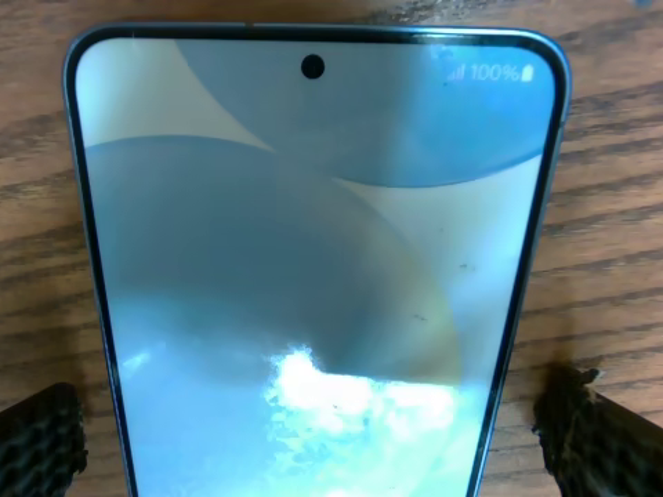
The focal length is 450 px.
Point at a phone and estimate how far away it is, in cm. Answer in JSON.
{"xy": [315, 160], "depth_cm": 7.0}
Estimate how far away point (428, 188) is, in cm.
7.2
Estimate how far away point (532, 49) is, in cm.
6.3
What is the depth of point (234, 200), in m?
0.073
